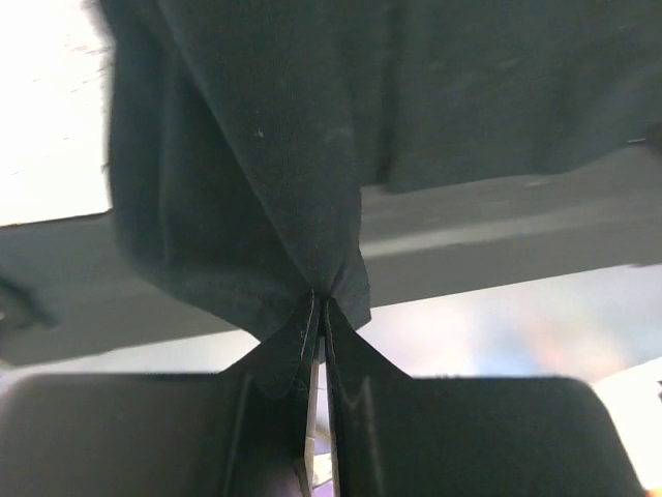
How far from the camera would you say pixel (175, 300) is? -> 0.236 metres.
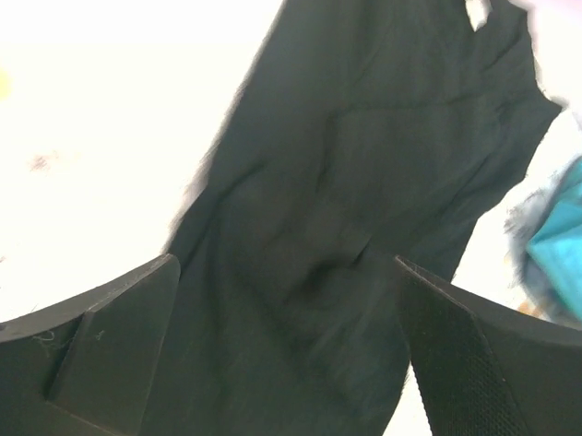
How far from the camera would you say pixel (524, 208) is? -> 0.414 metres.
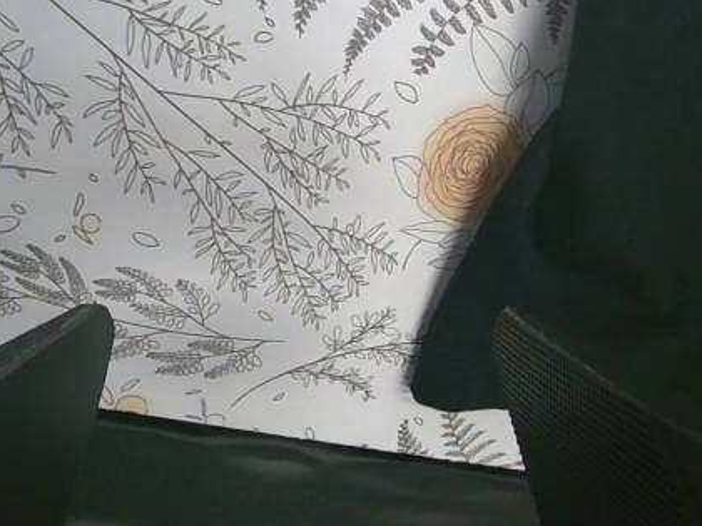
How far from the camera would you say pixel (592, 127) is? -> 0.217 metres.
